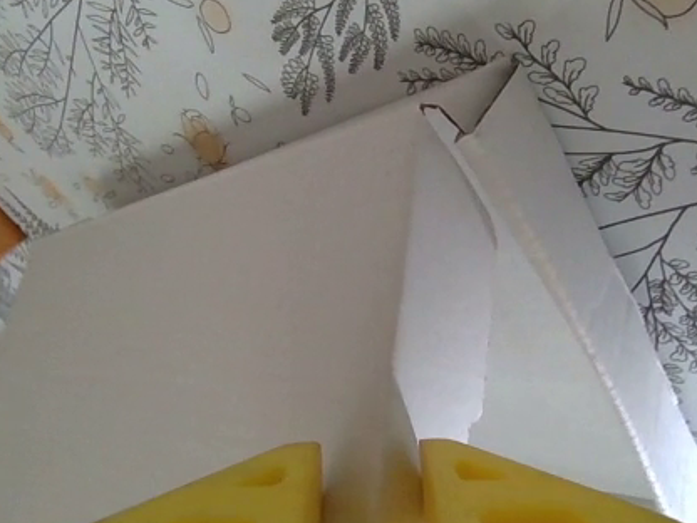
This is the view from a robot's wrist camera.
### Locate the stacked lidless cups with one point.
I can't find the stacked lidless cups in this picture.

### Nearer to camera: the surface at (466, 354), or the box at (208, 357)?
Between the surface at (466, 354) and the box at (208, 357), the lens is nearest to the surface at (466, 354).

